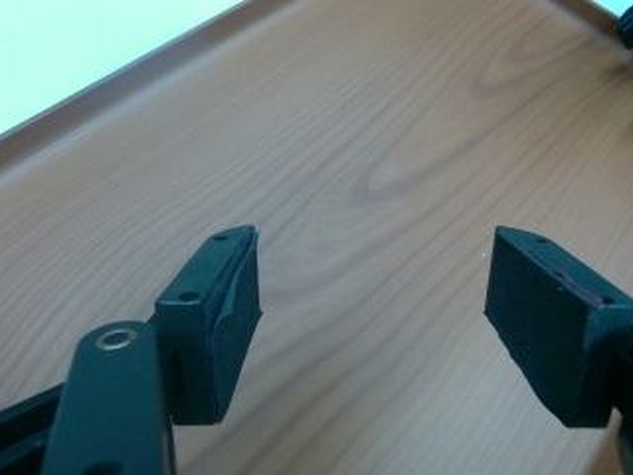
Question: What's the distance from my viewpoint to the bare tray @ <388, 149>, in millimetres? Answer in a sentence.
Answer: In camera coordinates, the bare tray @ <388, 149> has a depth of 212 millimetres.

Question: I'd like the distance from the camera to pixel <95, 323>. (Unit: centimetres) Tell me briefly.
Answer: Pixel <95, 323> sits 16.4 centimetres from the camera.

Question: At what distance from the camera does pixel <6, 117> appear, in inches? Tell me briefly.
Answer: The distance between the lens and pixel <6, 117> is 7.9 inches.

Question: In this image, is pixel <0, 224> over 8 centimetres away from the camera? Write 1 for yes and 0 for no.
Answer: 1

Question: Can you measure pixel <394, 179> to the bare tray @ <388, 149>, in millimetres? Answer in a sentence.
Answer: The segment joining pixel <394, 179> and the bare tray @ <388, 149> has a length of 17 millimetres.

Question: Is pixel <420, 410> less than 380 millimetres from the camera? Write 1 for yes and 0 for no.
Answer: 1

